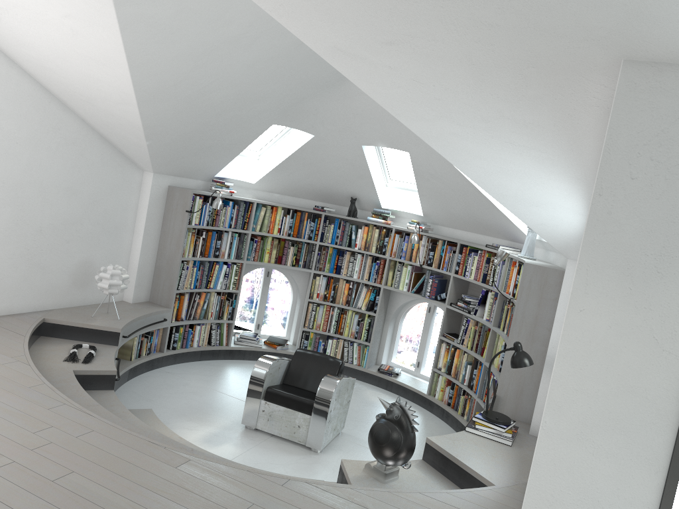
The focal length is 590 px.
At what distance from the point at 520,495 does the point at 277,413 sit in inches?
95.6

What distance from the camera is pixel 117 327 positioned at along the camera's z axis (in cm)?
559

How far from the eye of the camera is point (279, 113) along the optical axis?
19.7ft

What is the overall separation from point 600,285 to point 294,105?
4058 mm

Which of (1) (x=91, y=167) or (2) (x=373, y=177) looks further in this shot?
(2) (x=373, y=177)

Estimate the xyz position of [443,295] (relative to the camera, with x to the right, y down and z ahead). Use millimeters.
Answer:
(1249, 707, 7031)

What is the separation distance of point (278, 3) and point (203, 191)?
4258 millimetres

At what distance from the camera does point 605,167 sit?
2.57 metres

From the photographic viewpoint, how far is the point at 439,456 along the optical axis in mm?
4218

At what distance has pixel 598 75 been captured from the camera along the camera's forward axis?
2.69 m

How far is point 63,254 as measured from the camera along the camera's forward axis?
18.8ft

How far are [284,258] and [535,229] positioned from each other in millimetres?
3895

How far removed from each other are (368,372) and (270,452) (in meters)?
2.62

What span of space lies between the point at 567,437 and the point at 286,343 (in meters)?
5.52

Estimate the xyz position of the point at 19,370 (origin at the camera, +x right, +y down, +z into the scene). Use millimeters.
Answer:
(-2258, 941, 4148)

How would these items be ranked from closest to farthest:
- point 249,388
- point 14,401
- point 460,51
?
point 460,51 < point 14,401 < point 249,388

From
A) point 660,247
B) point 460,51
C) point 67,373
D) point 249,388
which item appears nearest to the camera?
point 660,247

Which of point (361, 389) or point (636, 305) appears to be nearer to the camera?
point (636, 305)

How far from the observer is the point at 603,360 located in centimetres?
256

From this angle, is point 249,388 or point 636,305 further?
point 249,388

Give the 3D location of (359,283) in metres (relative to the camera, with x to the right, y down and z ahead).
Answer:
(0.27, 0.64, 7.92)

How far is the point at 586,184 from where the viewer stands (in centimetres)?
359

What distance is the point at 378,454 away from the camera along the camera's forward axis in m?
3.84
